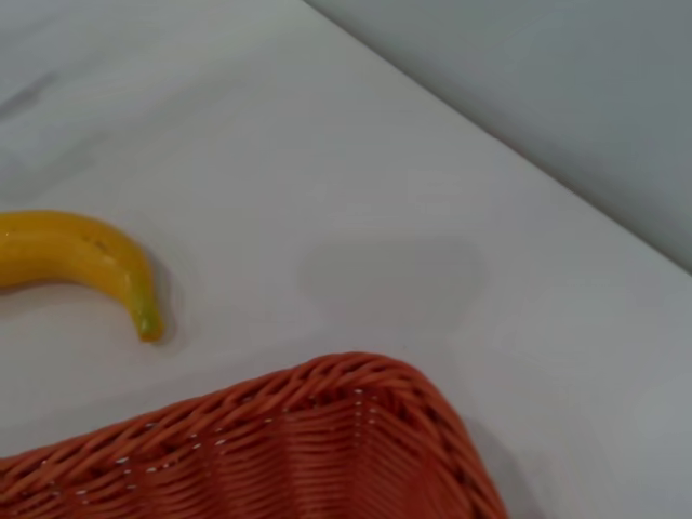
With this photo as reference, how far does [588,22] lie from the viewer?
1.108 feet

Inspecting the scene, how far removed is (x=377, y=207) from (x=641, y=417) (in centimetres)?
18.0

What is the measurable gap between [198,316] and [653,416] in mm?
235

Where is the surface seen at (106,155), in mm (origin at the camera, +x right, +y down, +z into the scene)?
(-156, -67, 416)

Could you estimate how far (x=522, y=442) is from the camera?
0.31 m

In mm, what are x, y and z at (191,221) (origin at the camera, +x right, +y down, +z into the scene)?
(-95, -23, 384)

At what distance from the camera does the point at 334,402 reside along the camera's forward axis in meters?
0.26

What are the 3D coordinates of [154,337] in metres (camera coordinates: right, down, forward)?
(-0.102, 0.039, 0.335)

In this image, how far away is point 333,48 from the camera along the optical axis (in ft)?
1.59

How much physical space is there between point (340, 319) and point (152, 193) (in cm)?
14.4

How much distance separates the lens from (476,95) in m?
0.43

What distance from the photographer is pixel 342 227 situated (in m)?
0.38

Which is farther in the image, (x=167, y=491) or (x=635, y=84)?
(x=635, y=84)

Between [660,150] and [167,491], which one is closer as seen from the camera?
[167,491]

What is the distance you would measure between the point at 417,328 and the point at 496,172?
0.13m

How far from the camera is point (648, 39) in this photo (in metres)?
0.32

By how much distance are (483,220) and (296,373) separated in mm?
181

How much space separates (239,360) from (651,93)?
250 mm

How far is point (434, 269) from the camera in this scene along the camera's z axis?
1.200ft

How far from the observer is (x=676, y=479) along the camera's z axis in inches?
12.01
